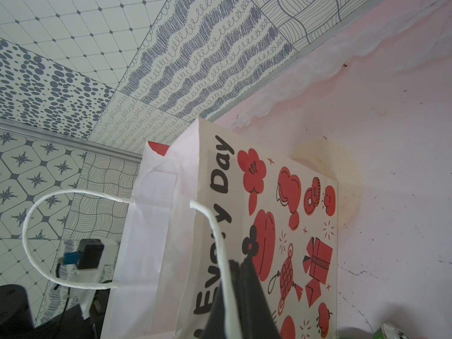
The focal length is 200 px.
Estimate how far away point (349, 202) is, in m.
0.304
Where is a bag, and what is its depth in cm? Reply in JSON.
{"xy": [279, 231], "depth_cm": 20.5}
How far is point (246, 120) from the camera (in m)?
0.528
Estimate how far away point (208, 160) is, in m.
0.152
